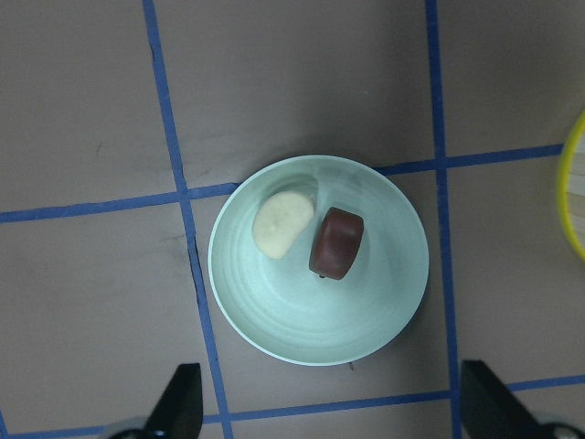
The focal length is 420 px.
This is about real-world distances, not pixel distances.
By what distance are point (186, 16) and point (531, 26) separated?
0.298m

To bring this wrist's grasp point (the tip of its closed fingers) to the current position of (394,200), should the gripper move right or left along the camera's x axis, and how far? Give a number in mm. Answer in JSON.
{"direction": "right", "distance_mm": 76}

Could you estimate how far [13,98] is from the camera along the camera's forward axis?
0.381 metres

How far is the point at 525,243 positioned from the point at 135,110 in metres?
0.382

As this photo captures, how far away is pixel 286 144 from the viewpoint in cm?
38.6

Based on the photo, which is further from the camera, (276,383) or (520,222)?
(276,383)

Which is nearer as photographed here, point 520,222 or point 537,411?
point 520,222

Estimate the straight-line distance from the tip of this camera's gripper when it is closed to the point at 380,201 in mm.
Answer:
249

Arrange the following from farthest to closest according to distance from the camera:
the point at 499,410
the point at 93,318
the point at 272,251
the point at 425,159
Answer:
the point at 93,318, the point at 425,159, the point at 272,251, the point at 499,410

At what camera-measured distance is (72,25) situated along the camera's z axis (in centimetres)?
36.8

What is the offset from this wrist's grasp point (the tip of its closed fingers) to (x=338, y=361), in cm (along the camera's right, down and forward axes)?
(2.9, 7.5, 24.0)

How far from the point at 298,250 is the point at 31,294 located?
269mm

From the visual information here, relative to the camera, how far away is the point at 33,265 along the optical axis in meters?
0.414

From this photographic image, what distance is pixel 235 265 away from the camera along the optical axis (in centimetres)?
40.4

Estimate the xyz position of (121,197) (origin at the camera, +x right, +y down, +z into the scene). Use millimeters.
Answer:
(-163, -23, 398)

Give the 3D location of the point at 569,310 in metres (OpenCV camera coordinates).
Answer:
(0.270, 0.088, 0.415)

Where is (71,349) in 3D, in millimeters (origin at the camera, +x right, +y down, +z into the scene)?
(-228, 131, 432)

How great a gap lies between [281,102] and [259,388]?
0.936 feet

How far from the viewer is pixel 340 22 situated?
0.365 metres

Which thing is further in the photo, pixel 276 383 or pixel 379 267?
pixel 276 383

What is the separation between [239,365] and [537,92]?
1.248 feet

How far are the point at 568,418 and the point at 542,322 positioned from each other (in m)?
0.115

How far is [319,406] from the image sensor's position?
1.447 ft

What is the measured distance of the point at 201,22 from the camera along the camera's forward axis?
36.6cm

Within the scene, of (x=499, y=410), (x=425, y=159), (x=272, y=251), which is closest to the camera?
(x=499, y=410)

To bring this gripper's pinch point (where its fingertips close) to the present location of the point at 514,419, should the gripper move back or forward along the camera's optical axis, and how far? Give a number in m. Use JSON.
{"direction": "back", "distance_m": 0.050}

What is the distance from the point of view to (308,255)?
405 millimetres
